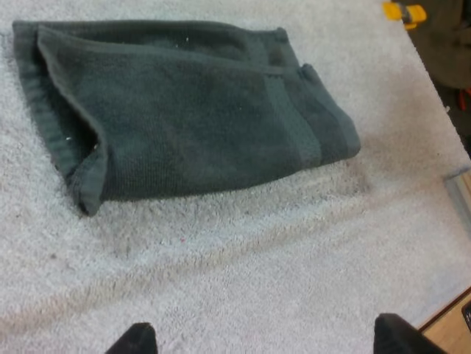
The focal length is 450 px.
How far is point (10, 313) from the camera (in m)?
0.26
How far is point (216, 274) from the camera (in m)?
0.35
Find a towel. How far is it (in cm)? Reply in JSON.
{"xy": [149, 108], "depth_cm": 35.7}
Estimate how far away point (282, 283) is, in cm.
38.7
